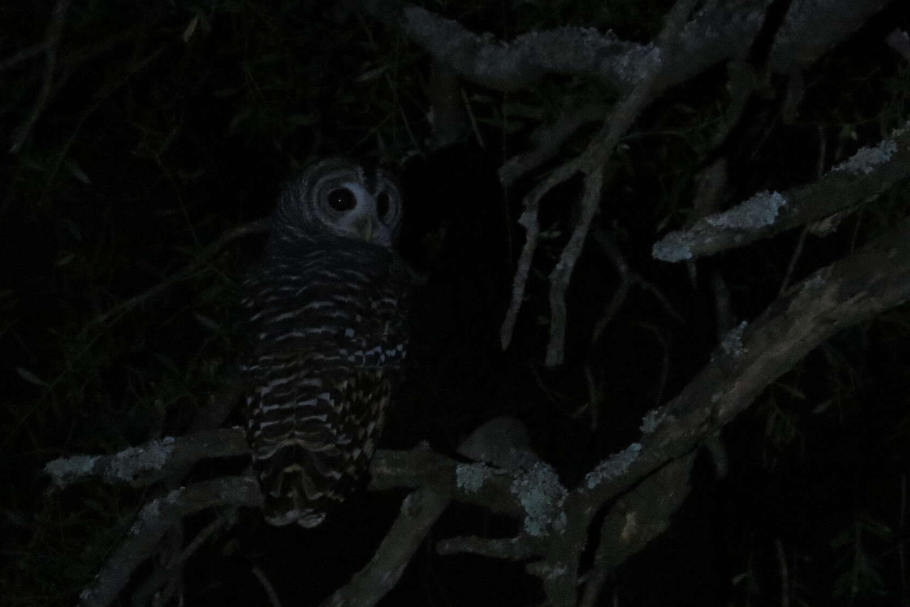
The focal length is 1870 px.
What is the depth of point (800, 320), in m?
1.380
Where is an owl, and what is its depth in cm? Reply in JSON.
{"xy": [322, 338], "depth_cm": 181.2}
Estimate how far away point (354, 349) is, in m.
1.796
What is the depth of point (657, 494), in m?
1.511
